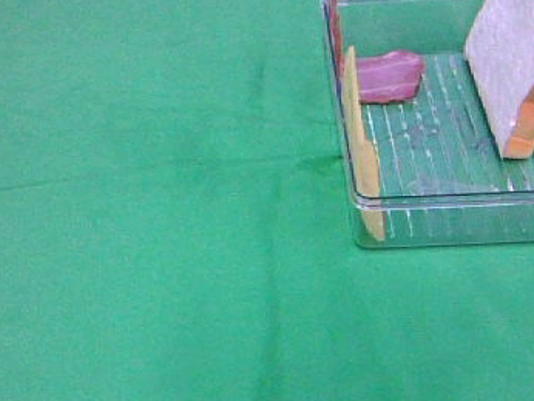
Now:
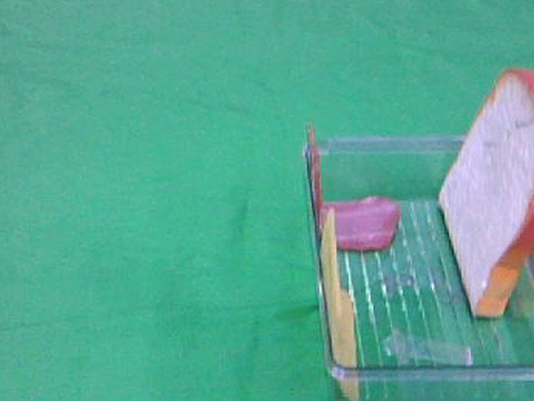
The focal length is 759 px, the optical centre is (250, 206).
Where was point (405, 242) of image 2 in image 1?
[429, 94]
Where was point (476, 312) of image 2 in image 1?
[503, 154]
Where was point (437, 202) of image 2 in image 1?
[462, 54]
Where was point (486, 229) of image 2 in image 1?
[515, 66]
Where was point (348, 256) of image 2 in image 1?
[370, 109]
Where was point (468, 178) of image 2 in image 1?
[495, 20]
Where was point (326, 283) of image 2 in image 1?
[347, 121]
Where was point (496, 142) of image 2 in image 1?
out of view
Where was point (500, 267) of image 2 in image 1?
[529, 103]
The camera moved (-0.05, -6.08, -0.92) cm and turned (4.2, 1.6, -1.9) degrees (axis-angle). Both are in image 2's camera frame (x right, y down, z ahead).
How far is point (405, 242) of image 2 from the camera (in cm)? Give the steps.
In image 1: (429, 94)
Lens distortion: small
With the camera's turn undone = (429, 94) rotated by (-4.2, -1.6, 1.9) degrees = (408, 156)
Parallax in y = 156 − 242 = -86 px
Pixels from centre = 156 − 206 = -50 px
Depth = (focal length × move down − pixels from centre × move ahead) / parallax = (759 × (-6.08) − (-50) × (-0.92)) / (-86) = (-4614.72 − 46) / (-86) = -4660.72 / (-86) = 54.2 cm
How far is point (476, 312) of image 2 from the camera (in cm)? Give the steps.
In image 1: (503, 154)
Lens distortion: small
With the camera's turn undone = (503, 154) rotated by (-4.2, -1.6, 1.9) degrees = (480, 218)
Parallax in y = 218 − 312 = -94 px
Pixels from centre = 218 − 206 = 12 px
Depth = (focal length × move down − pixels from centre × move ahead) / parallax = (759 × (-6.08) − 12 × (-0.92)) / (-94) = (-4614.72 − (-11.04)) / (-94) = -4603.68 / (-94) = 49.0 cm
